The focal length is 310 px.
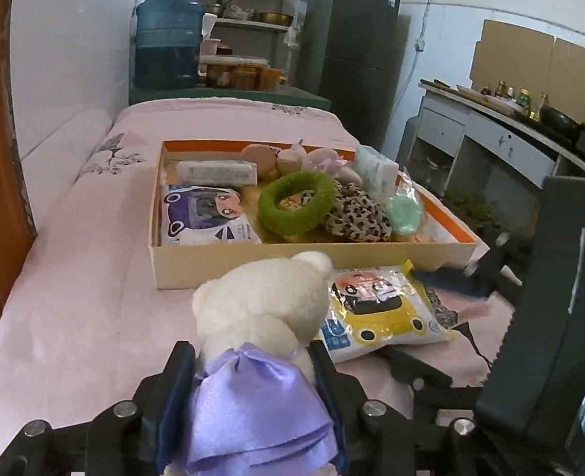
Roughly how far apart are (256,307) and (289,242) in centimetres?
16.1

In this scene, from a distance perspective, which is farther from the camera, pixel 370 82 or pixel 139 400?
pixel 370 82

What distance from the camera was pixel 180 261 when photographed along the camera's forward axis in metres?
0.19

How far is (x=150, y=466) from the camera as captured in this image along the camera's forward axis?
5.4 centimetres

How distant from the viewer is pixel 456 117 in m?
1.30

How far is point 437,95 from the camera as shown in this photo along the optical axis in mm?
1384

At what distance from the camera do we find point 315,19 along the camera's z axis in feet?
6.40

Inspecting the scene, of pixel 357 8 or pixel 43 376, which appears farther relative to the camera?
pixel 357 8

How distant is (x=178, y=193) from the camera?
0.26 metres

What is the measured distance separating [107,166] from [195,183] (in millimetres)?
160

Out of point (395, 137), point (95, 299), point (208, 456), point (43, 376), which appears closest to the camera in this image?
point (208, 456)

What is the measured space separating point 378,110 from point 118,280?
2.60 m

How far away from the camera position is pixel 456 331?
21.9cm

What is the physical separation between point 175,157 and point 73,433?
0.35m

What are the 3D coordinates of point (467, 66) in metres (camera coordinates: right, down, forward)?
(1.223, -1.178, 1.656)

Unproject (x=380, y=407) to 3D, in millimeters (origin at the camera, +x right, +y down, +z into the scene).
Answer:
(26, 47, 77)

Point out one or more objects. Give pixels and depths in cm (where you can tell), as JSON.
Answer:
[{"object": "leopard-print scrunchie", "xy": [356, 218], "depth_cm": 27.7}, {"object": "white teddy bear", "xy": [262, 302], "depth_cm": 11.0}, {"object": "purple tissue pack", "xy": [204, 218], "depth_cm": 23.1}, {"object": "dark fridge", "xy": [354, 49], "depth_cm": 201.3}, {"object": "green ring", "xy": [295, 202]}, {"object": "pink bedspread", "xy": [76, 309], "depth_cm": 16.1}]

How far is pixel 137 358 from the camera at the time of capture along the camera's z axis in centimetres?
14.5
